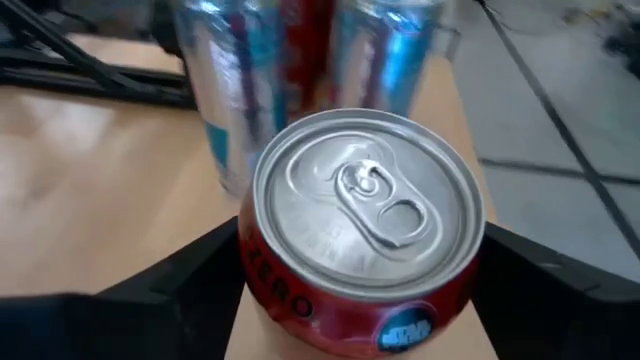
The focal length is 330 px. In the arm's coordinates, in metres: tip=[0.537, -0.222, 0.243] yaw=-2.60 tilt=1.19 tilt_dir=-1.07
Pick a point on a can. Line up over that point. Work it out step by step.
Can: at (383, 28)
Spot straight below the gripper: (352, 235)
Offset right in the image ≈ 0.015 m
Offset up in the image ≈ 0.088 m
Image right, in the arm's axes = (cos(yaw), sin(yaw)) = (cos(-2.60), sin(-2.60)) = (-0.857, -0.516)
Image up, in the arm's axes = (-sin(yaw), cos(yaw)) = (0.516, -0.857)
Move = offset right · image right + offset up · image up = 0.015 · (-0.857, -0.516) + 0.088 · (0.516, -0.857) = (0.033, -0.083) m
Target = tip + move = (0.537, -0.222) + (0.033, -0.083) = (0.570, -0.305) m
Distance to move = √(0.033² + (-0.083)²) = 0.089 m
Already lined up (within 0.02 m)? 0.089 ≥ 0.02, so no
